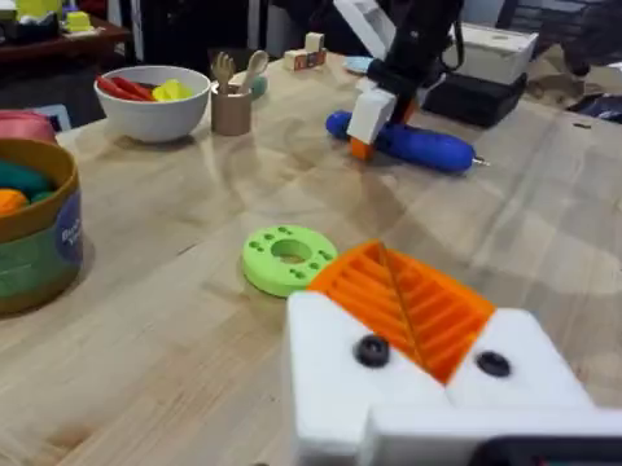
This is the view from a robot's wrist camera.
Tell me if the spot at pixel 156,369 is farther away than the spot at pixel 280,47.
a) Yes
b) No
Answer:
b) No
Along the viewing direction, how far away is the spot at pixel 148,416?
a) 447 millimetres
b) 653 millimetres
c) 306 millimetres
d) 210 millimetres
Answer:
c) 306 millimetres
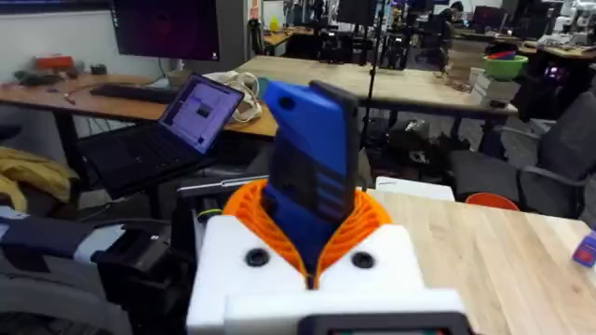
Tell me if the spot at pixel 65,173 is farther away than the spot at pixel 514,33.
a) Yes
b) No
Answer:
b) No
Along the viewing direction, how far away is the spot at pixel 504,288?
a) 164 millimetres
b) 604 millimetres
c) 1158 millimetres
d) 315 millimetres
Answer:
b) 604 millimetres
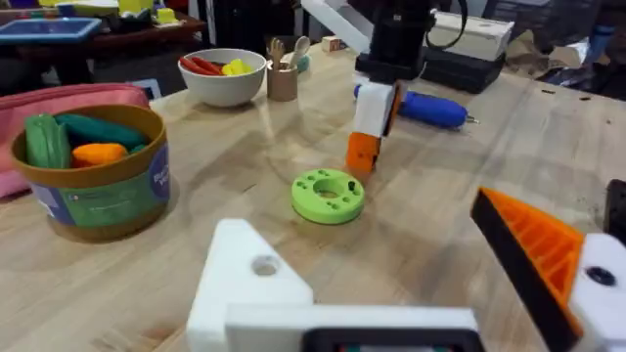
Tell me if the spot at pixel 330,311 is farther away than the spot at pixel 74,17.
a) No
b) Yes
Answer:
a) No
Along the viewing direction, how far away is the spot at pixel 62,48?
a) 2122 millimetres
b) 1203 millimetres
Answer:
b) 1203 millimetres
